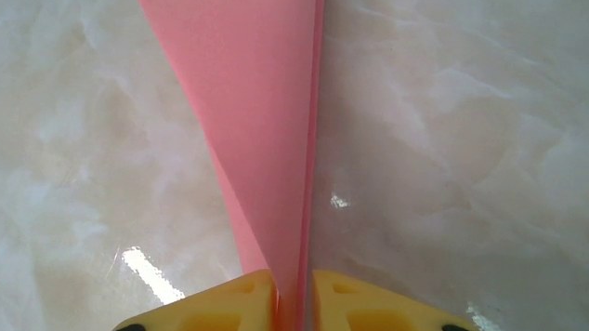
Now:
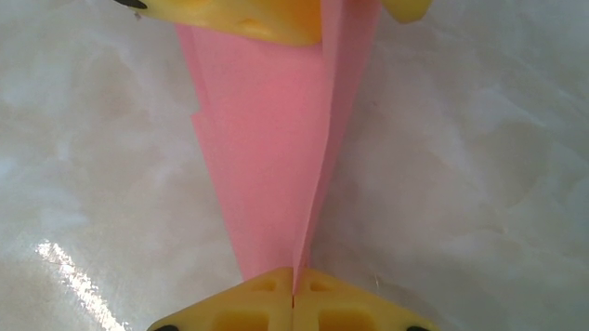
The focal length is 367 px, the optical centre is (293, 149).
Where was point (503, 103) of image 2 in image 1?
[465, 81]
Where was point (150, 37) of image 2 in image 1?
[142, 67]
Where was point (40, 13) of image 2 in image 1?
[57, 60]
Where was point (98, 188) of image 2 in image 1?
[113, 201]
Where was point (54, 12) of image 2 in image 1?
[67, 58]
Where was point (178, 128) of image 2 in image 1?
[171, 143]
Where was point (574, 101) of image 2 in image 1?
[540, 69]
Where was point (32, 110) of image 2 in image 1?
[59, 142]
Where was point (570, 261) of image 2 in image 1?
[543, 231]
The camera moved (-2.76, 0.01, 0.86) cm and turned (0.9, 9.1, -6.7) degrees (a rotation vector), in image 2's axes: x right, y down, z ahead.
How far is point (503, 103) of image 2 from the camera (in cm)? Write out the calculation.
Same point in image 1: (465, 81)
Lens distortion: small
With the camera's turn undone = (465, 81) rotated by (-0.9, -9.1, 6.7) degrees = (404, 107)
Disparity in x = 404 - 503 = -99 px
Pixels from centre = 404 - 293 = 111 px
Depth = (focal length * move right - pixels from centre * move ahead) / disparity = (367 * (-2.76) - 111 * 0.86) / (-99) = (-1012.92 - 95.46) / (-99) = -1108.38 / (-99) = 11.2 cm
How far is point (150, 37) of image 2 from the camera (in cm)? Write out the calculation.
Same point in image 1: (142, 67)
Lens distortion: small
With the camera's turn undone = (142, 67) rotated by (-0.9, -9.1, 6.7) degrees = (81, 45)
Disparity in x = 81 - 150 = -69 px
Pixels from centre = 81 - 293 = -212 px
Depth = (focal length * move right - pixels from centre * move ahead) / disparity = (367 * (-2.76) - (-212) * 0.86) / (-69) = (-1012.92 - (-182.32)) / (-69) = -830.6 / (-69) = 12.0 cm
